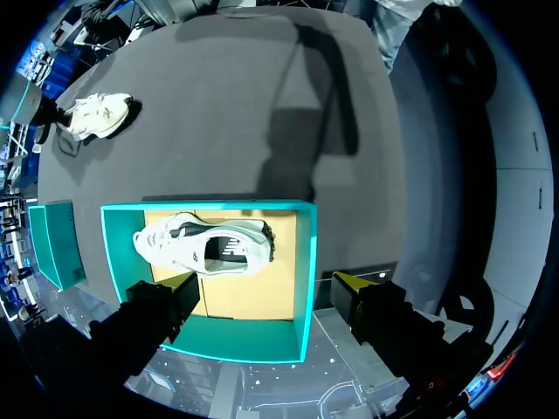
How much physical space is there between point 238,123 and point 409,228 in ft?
1.583

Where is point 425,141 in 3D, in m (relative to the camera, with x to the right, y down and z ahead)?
(0.427, -0.189, 0.362)

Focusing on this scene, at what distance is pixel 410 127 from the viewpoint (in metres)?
0.358

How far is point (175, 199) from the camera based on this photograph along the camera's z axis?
366mm

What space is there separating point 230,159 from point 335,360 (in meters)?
0.645

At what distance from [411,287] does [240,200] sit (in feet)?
1.780

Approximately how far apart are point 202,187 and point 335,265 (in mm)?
338

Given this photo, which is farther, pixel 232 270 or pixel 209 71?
pixel 209 71

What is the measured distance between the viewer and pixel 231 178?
364mm

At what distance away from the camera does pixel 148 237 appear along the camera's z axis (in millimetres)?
303

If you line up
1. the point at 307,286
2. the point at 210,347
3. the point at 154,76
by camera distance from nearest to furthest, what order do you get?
the point at 307,286 → the point at 210,347 → the point at 154,76

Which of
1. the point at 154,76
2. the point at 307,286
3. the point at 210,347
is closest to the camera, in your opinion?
the point at 307,286

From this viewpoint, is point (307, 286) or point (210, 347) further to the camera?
point (210, 347)

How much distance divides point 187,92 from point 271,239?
394 millimetres

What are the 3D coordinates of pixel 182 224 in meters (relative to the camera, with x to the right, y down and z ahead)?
(-0.168, 0.029, 0.312)

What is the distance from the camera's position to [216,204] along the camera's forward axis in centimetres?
23.0

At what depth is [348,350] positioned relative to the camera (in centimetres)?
19.0

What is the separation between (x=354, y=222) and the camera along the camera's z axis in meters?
0.378

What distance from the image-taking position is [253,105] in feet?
1.147

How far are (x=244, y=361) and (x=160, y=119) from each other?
0.560 m

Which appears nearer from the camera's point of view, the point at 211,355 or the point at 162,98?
the point at 211,355

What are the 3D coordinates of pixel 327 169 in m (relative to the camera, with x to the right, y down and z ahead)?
(0.112, -0.081, 0.366)

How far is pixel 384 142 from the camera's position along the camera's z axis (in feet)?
1.187
